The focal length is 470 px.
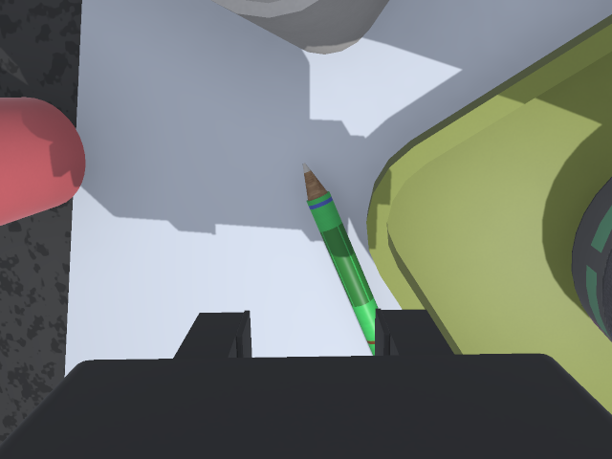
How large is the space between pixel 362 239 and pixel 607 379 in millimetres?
112

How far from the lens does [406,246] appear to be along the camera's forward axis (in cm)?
18.6

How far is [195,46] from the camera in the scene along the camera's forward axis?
0.593 ft

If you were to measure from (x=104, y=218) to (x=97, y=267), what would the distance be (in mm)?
24

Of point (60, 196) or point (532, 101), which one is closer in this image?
point (532, 101)

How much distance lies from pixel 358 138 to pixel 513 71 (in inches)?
2.31

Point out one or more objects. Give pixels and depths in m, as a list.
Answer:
- pen (341, 254): 0.184 m

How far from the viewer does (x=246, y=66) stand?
180mm

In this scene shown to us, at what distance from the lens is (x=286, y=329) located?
0.208 meters

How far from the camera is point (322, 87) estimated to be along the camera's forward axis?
17.8cm

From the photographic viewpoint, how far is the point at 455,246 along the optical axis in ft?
0.601

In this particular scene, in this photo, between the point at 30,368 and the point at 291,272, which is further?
the point at 30,368

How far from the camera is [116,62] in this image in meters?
0.187

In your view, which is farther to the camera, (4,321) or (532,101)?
(4,321)

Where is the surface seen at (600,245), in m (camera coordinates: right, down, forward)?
(0.094, 0.005, 0.152)

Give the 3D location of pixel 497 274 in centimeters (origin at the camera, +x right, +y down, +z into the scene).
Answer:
(7.4, 1.8, 18.4)

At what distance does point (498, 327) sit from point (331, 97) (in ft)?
0.368

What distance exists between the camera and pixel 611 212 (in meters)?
0.152
